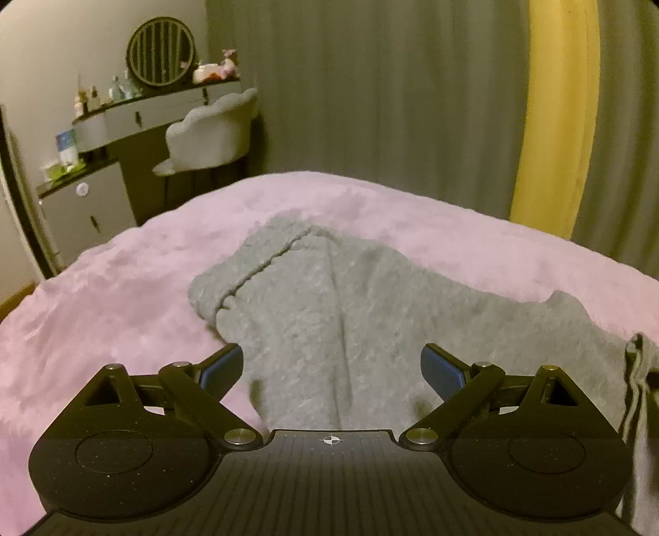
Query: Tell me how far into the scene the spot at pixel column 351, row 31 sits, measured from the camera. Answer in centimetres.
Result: 94.0 centimetres
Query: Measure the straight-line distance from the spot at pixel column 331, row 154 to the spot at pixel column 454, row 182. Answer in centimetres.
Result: 56.7 centimetres
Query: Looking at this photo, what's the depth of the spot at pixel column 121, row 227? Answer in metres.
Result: 1.180 metres
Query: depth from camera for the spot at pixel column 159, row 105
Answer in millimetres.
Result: 1203 millimetres
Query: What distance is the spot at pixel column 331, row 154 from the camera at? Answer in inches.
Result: 51.8 inches
